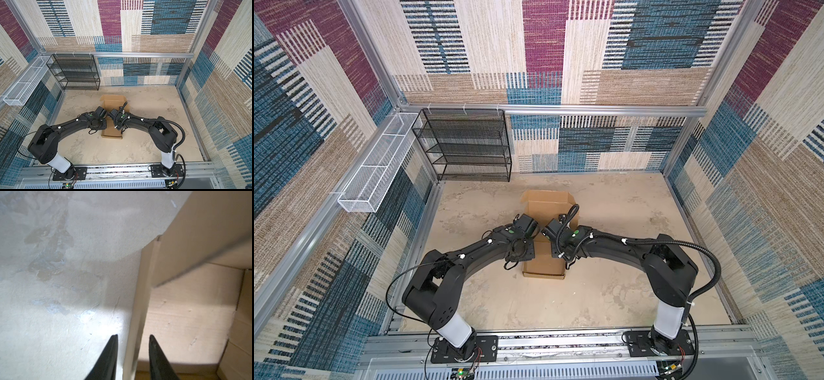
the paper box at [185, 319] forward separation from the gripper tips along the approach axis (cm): 4.8
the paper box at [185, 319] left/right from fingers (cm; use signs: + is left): -7.4
